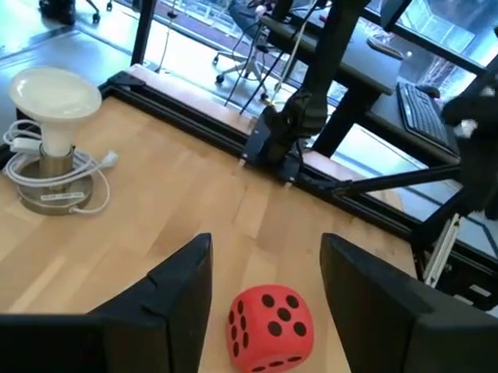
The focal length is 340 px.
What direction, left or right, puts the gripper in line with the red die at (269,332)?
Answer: right
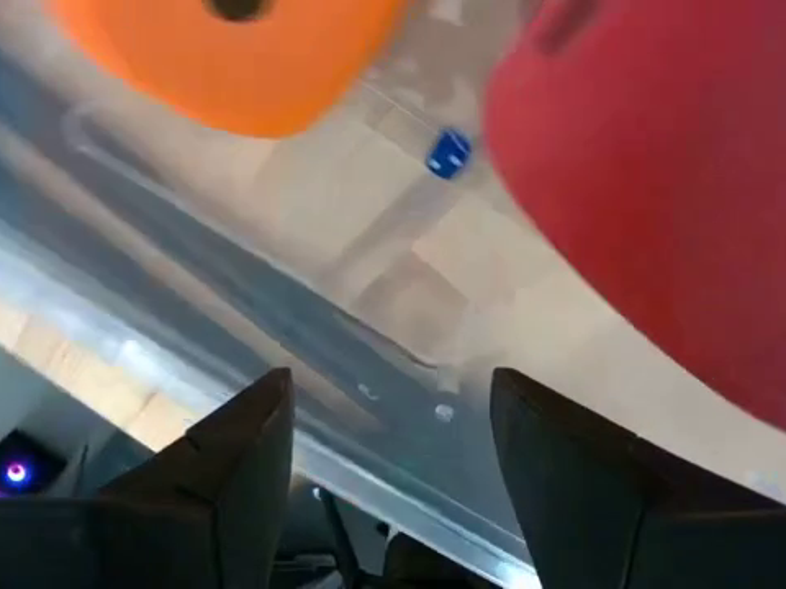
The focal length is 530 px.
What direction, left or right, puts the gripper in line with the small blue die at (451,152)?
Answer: right
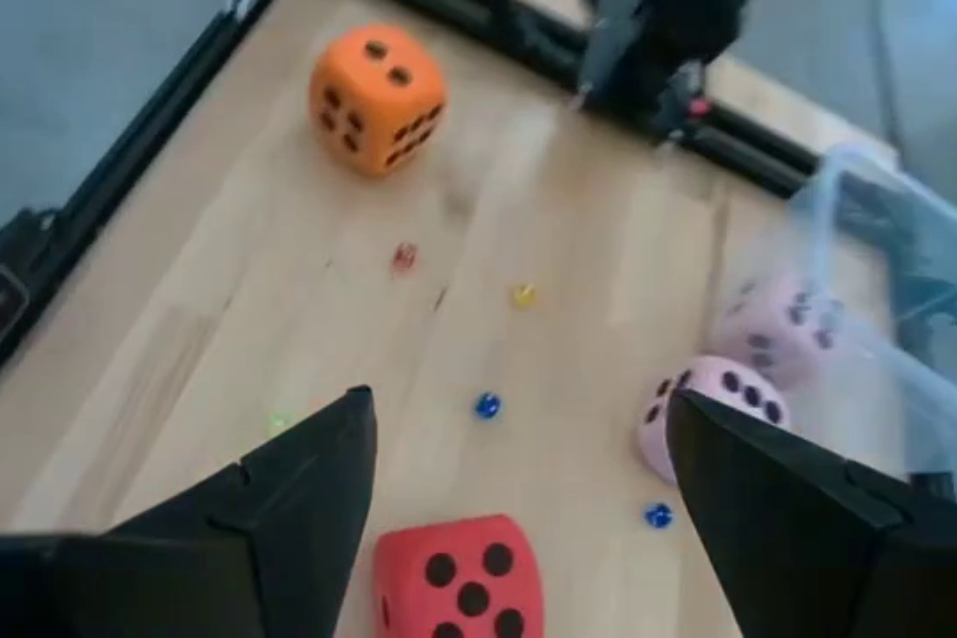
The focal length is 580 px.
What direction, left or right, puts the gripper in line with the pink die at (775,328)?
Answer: right
